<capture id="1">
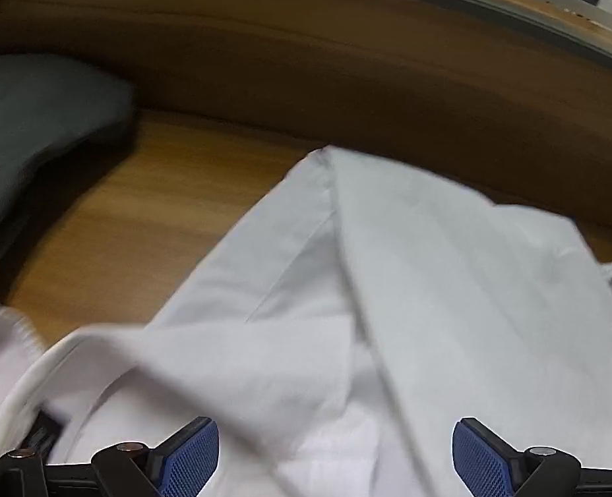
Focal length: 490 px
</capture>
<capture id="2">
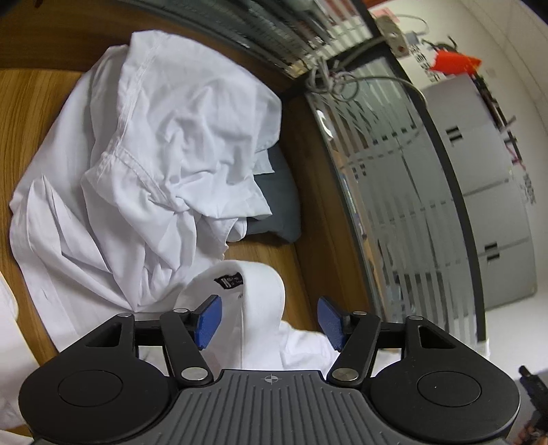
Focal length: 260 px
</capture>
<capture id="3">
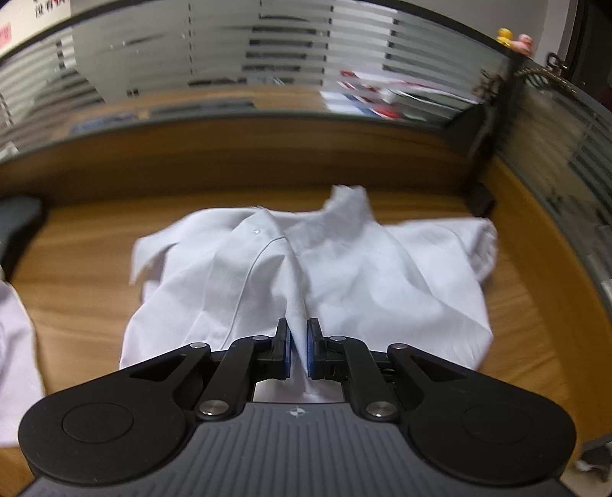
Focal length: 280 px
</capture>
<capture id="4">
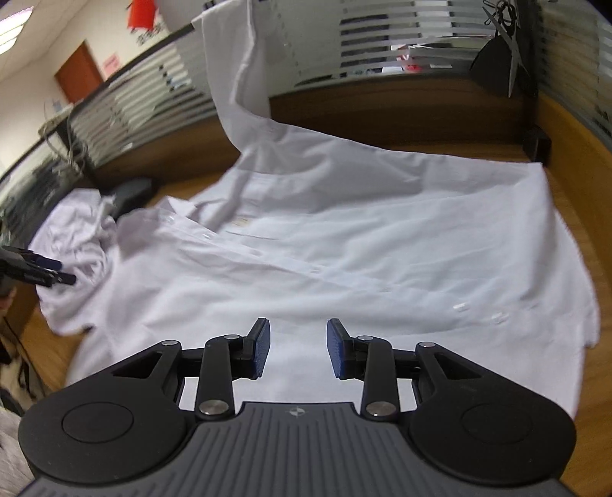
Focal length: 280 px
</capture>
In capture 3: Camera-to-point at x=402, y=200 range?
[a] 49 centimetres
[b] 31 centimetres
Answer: [a] 49 centimetres
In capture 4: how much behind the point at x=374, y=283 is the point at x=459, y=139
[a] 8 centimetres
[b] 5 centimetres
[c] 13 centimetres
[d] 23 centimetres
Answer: [c] 13 centimetres
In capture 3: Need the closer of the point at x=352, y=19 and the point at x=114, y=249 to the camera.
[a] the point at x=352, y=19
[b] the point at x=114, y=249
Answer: [a] the point at x=352, y=19
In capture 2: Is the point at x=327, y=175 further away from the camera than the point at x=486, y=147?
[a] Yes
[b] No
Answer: [b] No
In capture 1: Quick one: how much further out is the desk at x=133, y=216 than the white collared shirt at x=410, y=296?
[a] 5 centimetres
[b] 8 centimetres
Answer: [a] 5 centimetres
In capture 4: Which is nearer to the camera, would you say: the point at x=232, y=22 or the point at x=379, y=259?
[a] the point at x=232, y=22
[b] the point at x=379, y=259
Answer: [b] the point at x=379, y=259
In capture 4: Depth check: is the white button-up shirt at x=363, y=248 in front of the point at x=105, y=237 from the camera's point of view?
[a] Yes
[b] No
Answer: [a] Yes
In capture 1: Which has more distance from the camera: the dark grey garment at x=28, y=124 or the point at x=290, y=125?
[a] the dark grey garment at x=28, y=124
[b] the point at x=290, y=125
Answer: [b] the point at x=290, y=125
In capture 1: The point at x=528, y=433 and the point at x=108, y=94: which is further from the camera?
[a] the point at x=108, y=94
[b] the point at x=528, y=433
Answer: [a] the point at x=108, y=94
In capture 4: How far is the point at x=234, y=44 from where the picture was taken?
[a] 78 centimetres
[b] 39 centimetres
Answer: [b] 39 centimetres
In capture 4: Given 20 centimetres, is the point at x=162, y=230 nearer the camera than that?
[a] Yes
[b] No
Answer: [b] No
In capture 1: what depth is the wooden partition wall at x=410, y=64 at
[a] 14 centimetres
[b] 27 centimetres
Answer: [b] 27 centimetres
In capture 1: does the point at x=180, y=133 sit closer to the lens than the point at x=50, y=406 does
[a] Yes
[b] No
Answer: [b] No
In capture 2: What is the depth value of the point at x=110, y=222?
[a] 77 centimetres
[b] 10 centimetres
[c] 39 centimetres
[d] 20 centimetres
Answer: [d] 20 centimetres
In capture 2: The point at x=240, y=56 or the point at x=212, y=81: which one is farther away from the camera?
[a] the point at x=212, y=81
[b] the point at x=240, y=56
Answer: [b] the point at x=240, y=56
